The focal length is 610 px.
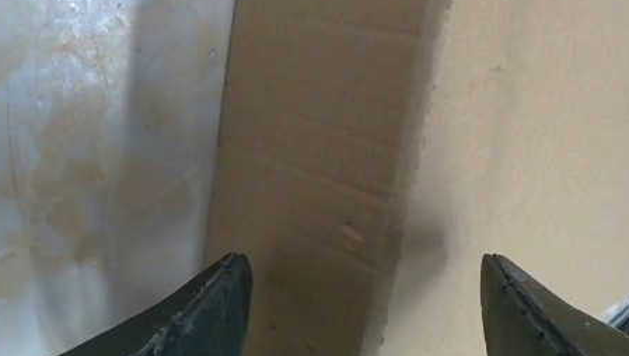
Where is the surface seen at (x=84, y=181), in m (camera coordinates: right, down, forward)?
(-0.053, 0.001, 0.145)

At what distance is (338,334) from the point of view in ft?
0.465

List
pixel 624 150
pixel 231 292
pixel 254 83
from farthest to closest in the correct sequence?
pixel 624 150
pixel 254 83
pixel 231 292

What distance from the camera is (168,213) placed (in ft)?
0.537

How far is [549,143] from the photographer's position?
17.8 cm

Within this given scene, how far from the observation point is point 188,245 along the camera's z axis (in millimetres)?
171

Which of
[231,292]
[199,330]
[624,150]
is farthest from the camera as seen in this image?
[624,150]

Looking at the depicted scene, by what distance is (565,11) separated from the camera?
16.1cm

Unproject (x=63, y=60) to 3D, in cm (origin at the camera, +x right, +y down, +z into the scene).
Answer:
(-5.3, -2.5, 13.4)

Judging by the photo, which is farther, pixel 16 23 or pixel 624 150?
pixel 624 150

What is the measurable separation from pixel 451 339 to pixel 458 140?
0.061 meters

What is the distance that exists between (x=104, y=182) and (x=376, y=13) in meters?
0.075

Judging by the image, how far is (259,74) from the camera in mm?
154

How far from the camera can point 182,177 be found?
6.43 inches

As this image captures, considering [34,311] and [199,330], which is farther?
[34,311]

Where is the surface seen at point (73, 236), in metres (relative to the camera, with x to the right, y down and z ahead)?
(-0.056, 0.014, 0.146)

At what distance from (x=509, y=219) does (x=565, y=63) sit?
0.048m

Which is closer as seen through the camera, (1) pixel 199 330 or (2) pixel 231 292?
(1) pixel 199 330

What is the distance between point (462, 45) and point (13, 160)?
3.88 inches

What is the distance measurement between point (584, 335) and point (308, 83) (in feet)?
0.272

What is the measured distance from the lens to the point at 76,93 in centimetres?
13.8

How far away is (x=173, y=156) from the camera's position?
0.524ft

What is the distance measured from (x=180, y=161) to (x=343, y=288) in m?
0.056
